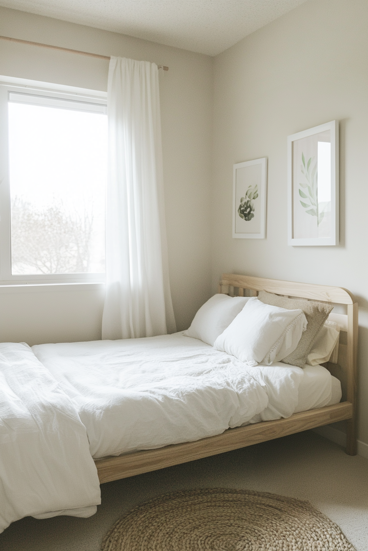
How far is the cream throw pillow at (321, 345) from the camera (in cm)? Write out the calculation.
Edges: (326, 320), (323, 362)
True size: about 24.8 cm
Size in pixels = sqrt((326 - 323)^2 + (362 - 320)^2) = 42 px
Focal length: about 430 px
Distance from the camera = focal length * true size / size in pixels = 430 * 24.8 / 42 = 253.9 cm
